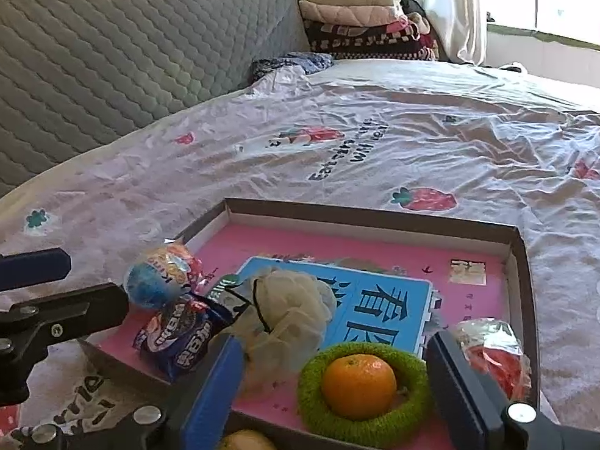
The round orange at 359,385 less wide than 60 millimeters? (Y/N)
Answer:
Y
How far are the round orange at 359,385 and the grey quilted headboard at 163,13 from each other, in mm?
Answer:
1136 millimeters
